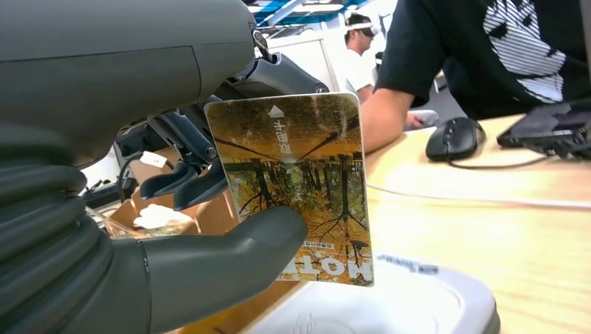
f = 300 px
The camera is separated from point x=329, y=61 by 69.1 cm.
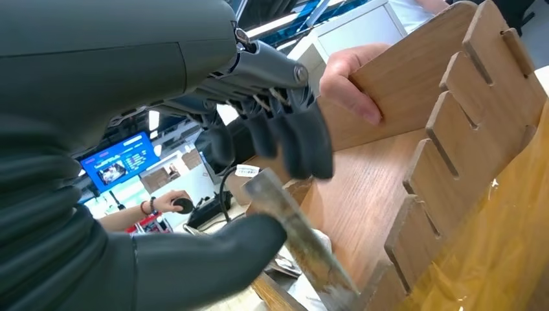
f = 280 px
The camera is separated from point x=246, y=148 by 78.4 cm.
